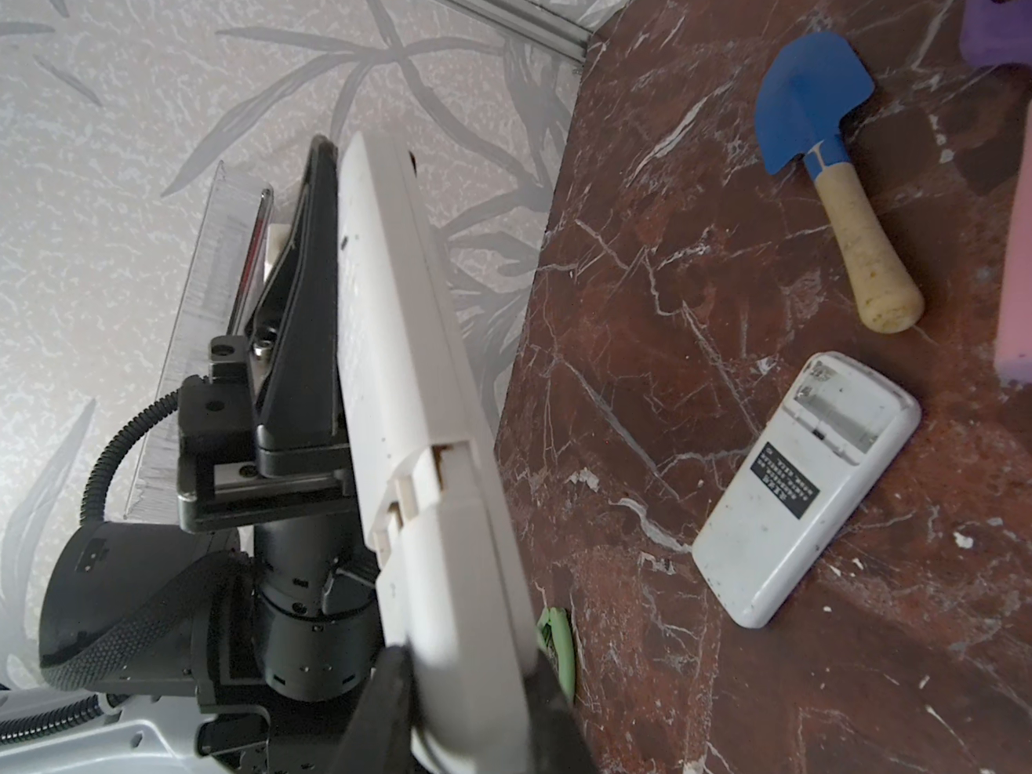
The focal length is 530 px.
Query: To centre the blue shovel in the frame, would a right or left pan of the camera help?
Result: right
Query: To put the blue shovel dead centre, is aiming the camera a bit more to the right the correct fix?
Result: yes
